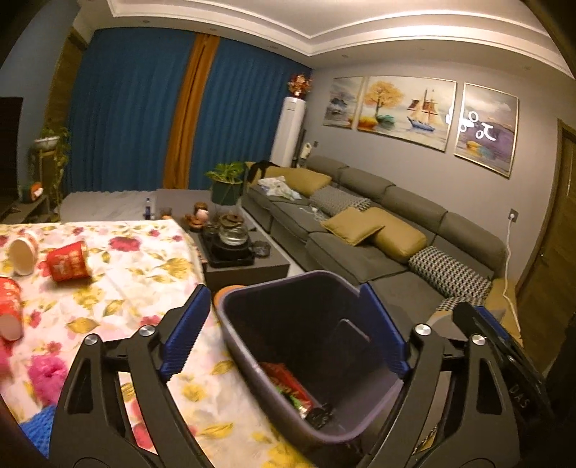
Input: I want to know how far the grey sofa located at x=360, y=252 is from the camera.
Output: I'd say 149 centimetres.
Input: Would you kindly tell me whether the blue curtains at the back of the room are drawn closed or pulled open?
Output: The blue curtains are drawn closed.
Input: From this vantage point, how far off is the spot at pixel x=147, y=225?
Output: Its depth is about 47 centimetres.
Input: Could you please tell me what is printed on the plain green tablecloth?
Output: The tablecloth isn't plain green; it is a pale cloth printed with red, pink and yellow flowers.
Input: I need to know which of the spot at pixel x=259, y=212 and the spot at pixel x=181, y=312 is farther from the camera.
Output: It would be the spot at pixel x=259, y=212.
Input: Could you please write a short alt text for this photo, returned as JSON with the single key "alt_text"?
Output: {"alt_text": "A living room seen past black gripper fingers, with a floral tablecloth, a dark bin and a long sofa under framed pictures."}
